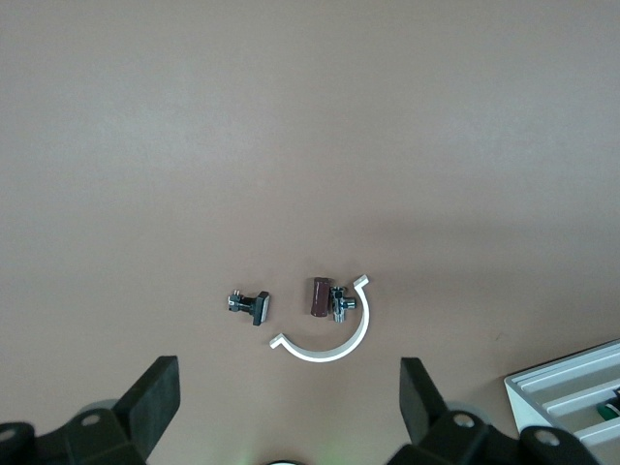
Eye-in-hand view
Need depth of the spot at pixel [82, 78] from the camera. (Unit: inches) 22.2 inches.
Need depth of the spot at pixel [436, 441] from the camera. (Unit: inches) 3.8 inches.
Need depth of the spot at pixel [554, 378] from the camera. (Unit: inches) 25.8 inches.
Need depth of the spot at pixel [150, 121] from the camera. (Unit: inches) 22.8 inches.
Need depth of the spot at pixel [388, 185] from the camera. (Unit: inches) 24.0 inches.
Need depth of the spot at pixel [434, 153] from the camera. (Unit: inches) 23.8 inches.
